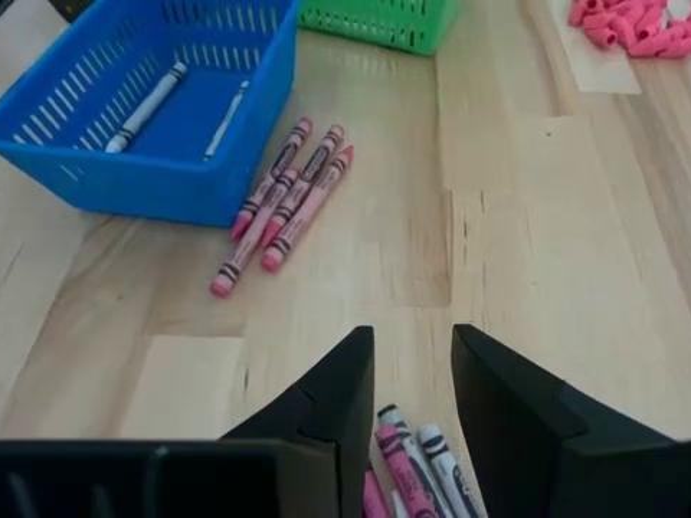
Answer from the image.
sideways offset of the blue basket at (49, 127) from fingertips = 0.17 m to the left
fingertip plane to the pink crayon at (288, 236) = 0.12 m
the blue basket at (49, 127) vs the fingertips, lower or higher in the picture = higher
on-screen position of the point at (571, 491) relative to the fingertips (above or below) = below
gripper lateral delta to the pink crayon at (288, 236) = 0.05 m to the left
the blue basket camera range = 0.23 m
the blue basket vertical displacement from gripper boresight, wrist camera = 0.04 m up
